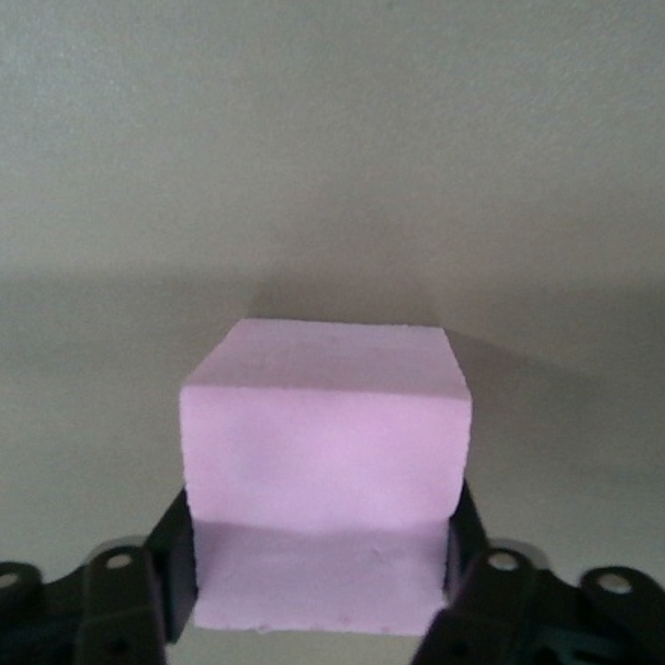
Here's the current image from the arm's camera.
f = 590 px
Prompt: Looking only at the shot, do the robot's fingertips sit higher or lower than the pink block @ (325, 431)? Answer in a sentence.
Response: The robot's fingertips are lower in the shot.

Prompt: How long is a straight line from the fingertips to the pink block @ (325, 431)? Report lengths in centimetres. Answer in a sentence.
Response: The distance separating the pink block @ (325, 431) from the fingertips is 5.1cm.

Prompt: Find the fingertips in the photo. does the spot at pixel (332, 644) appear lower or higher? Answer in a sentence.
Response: In the photo, the spot at pixel (332, 644) appears lower than the fingertips.

